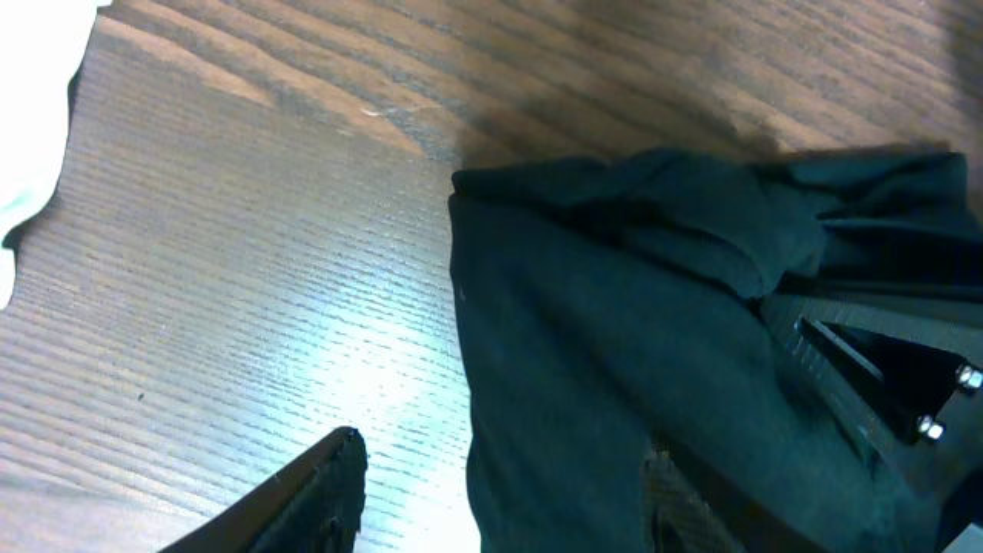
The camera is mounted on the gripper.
Must the jaws be moved left so they line up with the dark fabric at column 619, row 258?

no

Project the fingertip-to-dark fabric at column 619, row 258 vector onto the approach axis: how long is it (centimetres)? Number only.

8.7

wrist cam: the dark fabric at column 619, row 258 above or below the jaws' center line, how far
I need it in centimetres.

0.2 up

